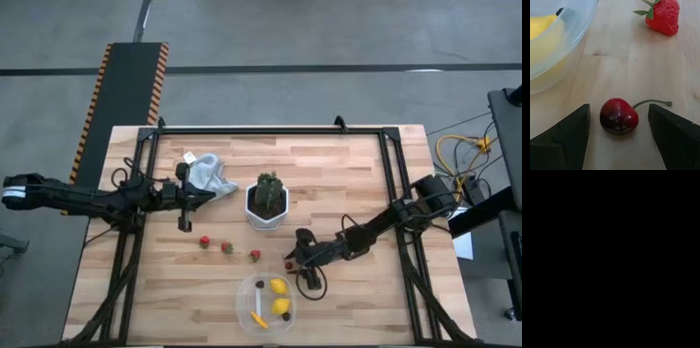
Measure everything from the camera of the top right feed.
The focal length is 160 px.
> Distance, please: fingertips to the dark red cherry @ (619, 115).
15 mm
